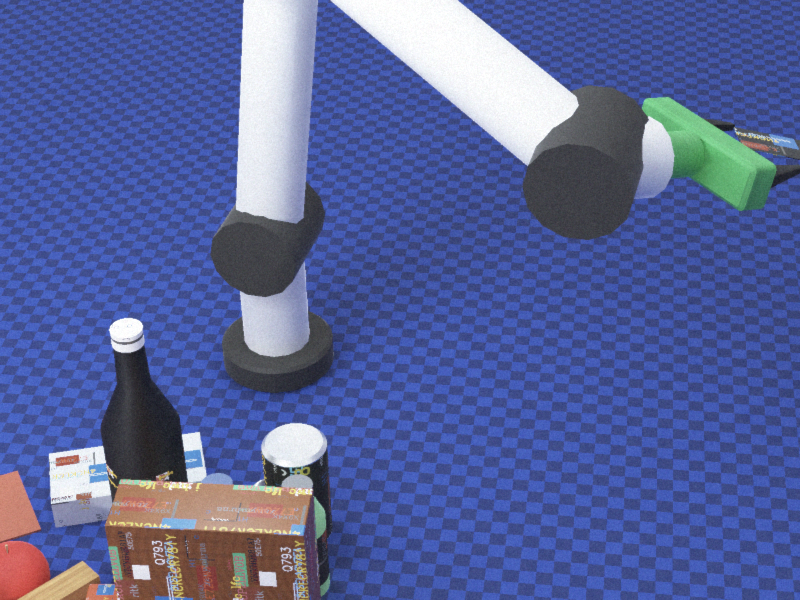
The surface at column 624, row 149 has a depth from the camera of one hundred forty-eight centimetres.
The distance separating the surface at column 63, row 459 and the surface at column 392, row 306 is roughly forty-seven centimetres.
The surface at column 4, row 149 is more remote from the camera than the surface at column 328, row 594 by seventy-two centimetres.
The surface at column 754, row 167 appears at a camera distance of one hundred fifty-four centimetres.
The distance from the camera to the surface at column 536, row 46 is two hundred sixty-two centimetres.
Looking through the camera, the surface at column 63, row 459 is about one hundred eighty-one centimetres away.
